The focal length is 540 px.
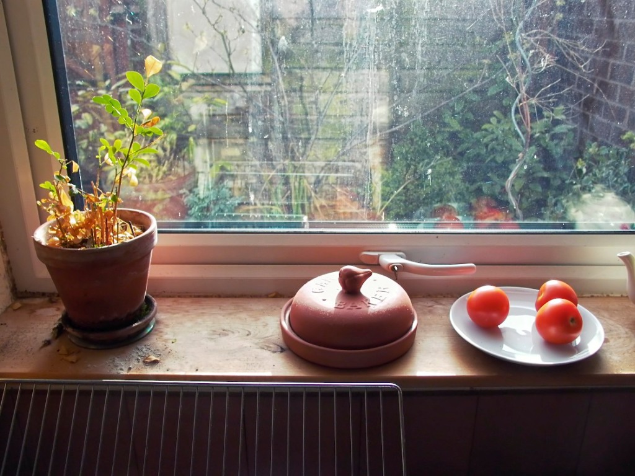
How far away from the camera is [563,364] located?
2.79 feet

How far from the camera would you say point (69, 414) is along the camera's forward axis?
95 cm

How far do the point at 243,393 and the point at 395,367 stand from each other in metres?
0.25

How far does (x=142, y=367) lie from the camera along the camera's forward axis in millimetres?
879

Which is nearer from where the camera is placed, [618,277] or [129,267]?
[129,267]

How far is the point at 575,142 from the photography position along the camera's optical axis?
103 centimetres

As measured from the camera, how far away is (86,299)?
0.87 meters

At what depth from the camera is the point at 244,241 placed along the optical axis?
1065mm

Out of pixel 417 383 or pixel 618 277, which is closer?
pixel 417 383

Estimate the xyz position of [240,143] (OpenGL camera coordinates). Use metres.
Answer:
(-0.15, 0.18, -1.03)

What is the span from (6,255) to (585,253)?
1.14m

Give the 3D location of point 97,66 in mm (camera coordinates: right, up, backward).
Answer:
(-398, 311, -976)

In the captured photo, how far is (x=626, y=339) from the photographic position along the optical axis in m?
0.95

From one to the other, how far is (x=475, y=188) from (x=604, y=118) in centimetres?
27

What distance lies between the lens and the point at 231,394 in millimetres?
930

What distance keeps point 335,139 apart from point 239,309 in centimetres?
38

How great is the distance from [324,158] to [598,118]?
0.52 meters

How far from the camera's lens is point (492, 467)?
0.99m

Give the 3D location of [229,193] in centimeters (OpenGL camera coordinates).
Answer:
(-17, 9, -106)

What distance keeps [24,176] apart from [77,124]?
135 mm
